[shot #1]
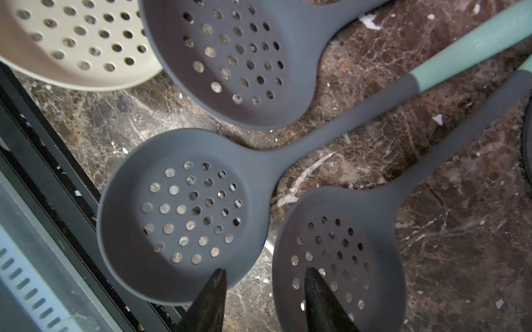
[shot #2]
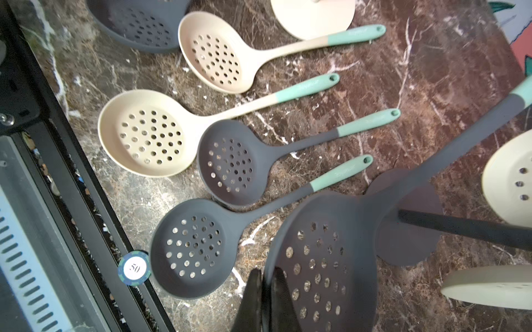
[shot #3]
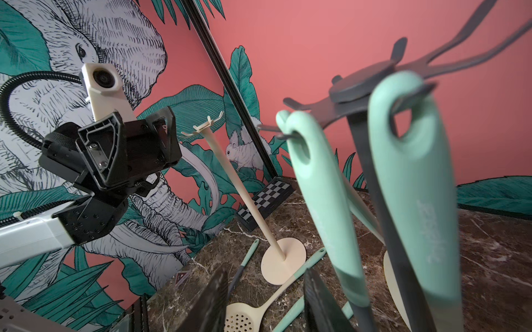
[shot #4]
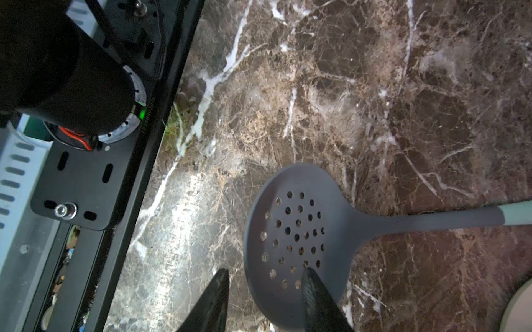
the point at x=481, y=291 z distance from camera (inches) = 6.3
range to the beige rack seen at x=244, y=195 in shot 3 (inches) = 17.1
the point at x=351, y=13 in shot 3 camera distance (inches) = 16.0
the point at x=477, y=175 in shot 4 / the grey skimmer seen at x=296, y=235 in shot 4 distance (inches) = 7.1
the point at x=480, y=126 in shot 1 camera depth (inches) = 4.9
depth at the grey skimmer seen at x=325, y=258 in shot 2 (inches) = 4.8
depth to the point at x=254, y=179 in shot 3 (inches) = 37.8
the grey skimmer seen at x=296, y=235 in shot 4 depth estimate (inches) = 5.5
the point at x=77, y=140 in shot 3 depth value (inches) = 8.6
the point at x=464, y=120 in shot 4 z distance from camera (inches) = 7.0
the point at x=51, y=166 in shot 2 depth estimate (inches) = 9.2
